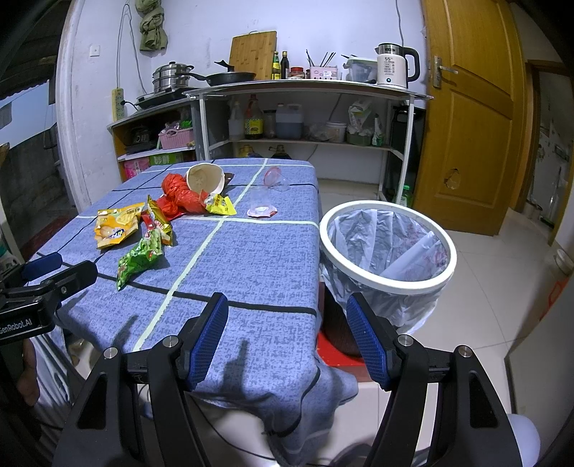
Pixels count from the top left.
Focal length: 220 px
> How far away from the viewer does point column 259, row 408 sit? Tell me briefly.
Roughly 135 millimetres from the viewpoint.
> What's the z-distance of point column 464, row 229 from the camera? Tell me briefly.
About 1055 millimetres from the camera.
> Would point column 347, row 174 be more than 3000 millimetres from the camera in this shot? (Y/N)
N.
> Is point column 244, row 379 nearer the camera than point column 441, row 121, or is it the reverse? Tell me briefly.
Point column 244, row 379 is closer to the camera.
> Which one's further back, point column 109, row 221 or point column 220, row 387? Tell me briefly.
Point column 109, row 221.
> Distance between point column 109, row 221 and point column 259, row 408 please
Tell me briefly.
Just about 379 millimetres.
